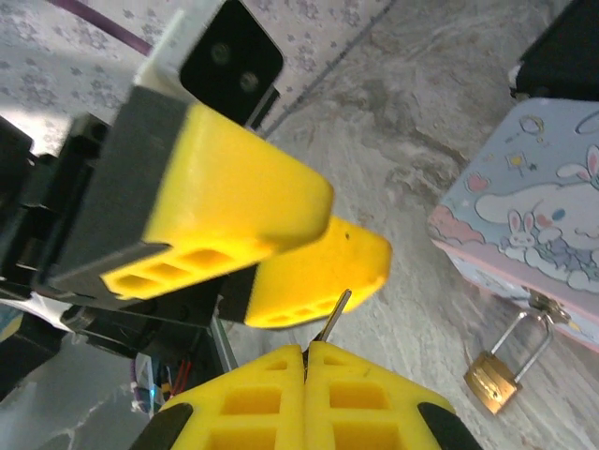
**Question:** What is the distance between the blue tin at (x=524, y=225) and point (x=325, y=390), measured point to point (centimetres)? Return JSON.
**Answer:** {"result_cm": 20.1}

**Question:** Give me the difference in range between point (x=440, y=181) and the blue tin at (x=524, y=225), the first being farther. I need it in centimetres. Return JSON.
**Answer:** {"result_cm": 15.2}

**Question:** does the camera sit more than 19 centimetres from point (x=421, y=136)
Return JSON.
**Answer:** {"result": true}

